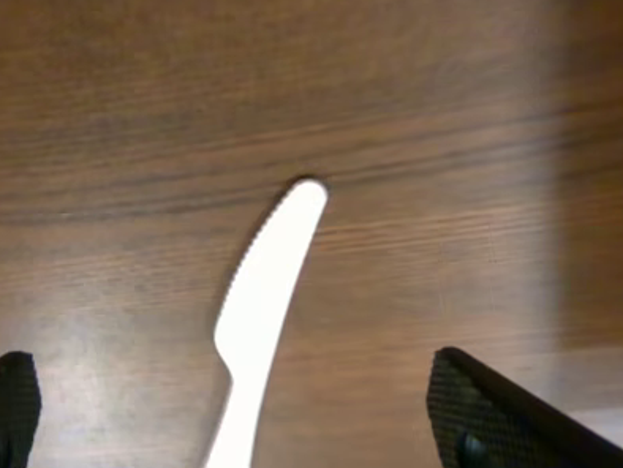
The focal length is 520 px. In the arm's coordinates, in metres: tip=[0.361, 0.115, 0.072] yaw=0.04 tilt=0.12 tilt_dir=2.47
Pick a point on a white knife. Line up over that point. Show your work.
White knife: at (255, 307)
Where the gripper would land: (256, 208)
Offset right in the image ≈ 0.000 m
Offset up in the image ≈ -0.039 m
Image right, in the arm's axes = (cos(yaw), sin(yaw)) = (cos(0.04), sin(0.04)) = (0.999, 0.040)
Image up, in the arm's axes = (-sin(yaw), cos(yaw)) = (-0.040, 0.999)
Move = offset right × image right + offset up × image up = 0.000 × (0.999, 0.040) + (-0.039) × (-0.040, 0.999) = (0.002, -0.039) m
Target = tip + move = (0.361, 0.115) + (0.002, -0.039) = (0.363, 0.076) m
Distance to move = √(0.002² + (-0.039)²) = 0.039 m
Lined up to begin with (within 0.02 m)? 0.039 ≥ 0.02, so no
